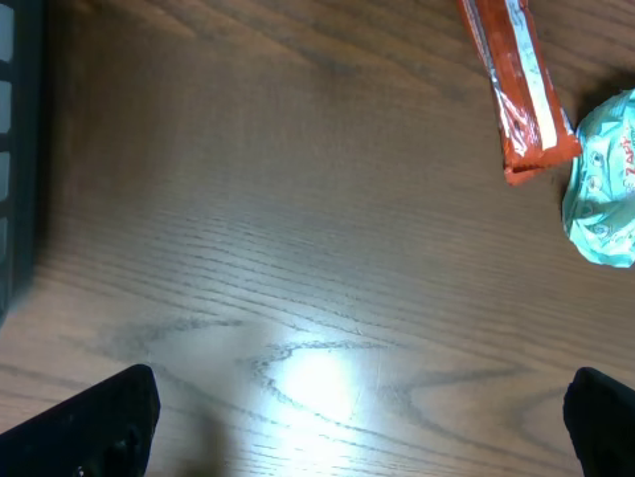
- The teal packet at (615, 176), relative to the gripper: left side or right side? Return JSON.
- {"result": "right"}
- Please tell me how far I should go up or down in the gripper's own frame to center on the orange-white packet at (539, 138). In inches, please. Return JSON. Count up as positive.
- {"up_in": 0.4}
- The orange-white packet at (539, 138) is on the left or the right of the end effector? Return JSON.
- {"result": "right"}
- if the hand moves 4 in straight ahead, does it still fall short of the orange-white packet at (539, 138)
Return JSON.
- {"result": true}
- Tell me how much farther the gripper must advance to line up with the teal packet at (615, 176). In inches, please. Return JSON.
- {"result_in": 7.7}
